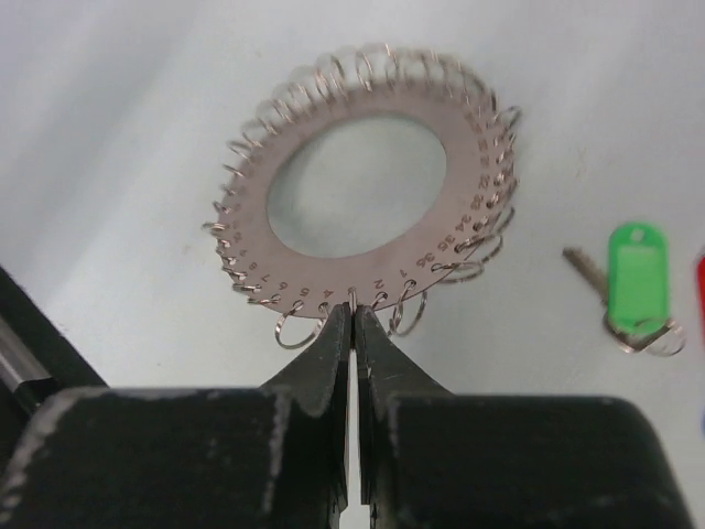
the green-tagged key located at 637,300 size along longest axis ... 5 centimeters.
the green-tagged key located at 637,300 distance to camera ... 18 centimeters.
